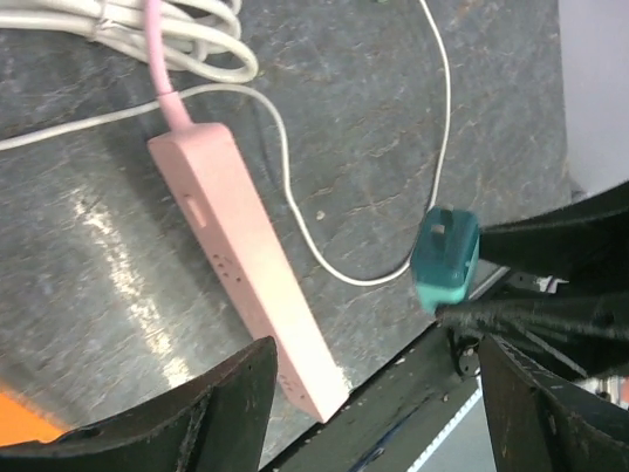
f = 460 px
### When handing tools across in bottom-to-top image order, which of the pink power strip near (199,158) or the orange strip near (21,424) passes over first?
the orange strip

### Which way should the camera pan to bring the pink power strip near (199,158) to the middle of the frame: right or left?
left

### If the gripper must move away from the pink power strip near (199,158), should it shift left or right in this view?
right

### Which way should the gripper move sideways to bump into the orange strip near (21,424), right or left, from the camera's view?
left

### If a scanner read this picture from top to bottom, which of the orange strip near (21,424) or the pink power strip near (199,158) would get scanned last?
the orange strip

